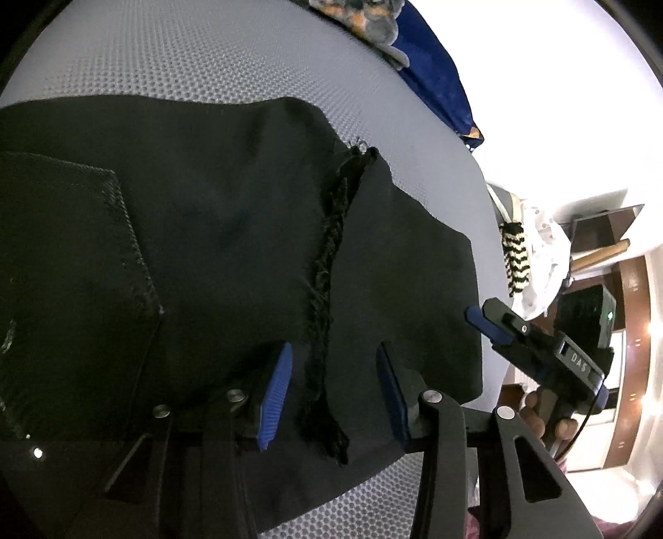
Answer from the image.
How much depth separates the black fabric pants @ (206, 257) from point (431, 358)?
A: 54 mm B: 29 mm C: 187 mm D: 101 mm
D
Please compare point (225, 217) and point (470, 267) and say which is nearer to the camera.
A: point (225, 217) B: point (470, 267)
A
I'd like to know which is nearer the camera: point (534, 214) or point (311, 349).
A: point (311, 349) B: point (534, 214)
A
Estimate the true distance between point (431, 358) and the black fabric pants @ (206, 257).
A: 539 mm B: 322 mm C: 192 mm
C
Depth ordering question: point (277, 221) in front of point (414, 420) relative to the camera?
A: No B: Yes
A
